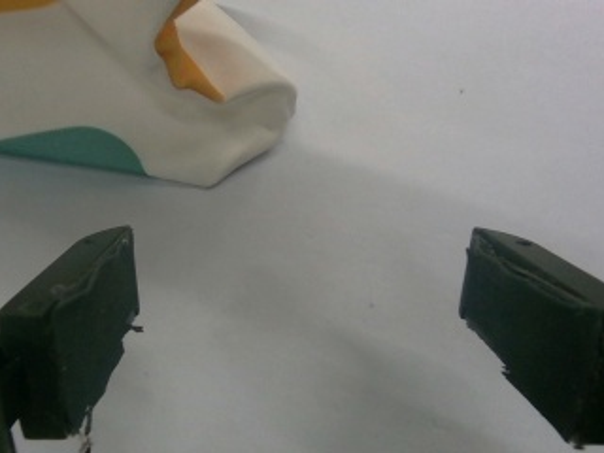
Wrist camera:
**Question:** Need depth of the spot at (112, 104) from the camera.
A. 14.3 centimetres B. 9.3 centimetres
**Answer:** A

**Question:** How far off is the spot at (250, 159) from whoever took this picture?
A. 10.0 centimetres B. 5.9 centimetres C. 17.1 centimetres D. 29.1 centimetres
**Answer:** C

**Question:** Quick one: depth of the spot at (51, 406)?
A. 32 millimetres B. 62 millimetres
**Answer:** B

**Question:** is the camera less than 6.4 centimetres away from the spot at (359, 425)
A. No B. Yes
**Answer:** A

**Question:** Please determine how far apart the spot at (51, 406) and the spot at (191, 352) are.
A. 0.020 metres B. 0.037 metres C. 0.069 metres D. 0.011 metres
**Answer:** C

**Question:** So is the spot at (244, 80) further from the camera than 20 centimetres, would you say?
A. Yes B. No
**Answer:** B

